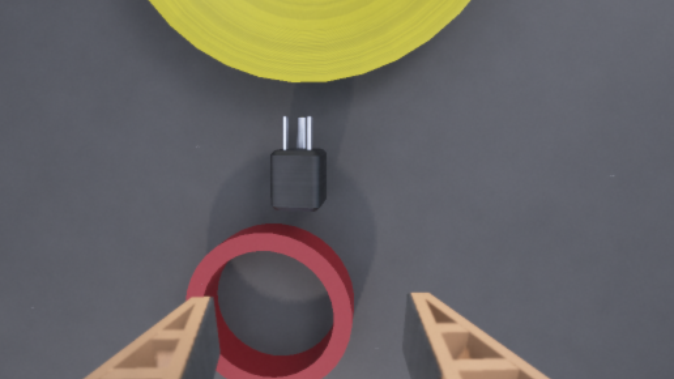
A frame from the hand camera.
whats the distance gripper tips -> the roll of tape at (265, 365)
166mm
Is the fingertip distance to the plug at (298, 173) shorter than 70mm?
No
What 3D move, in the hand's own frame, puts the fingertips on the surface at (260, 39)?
Left 24mm, up 62mm, forward 149mm
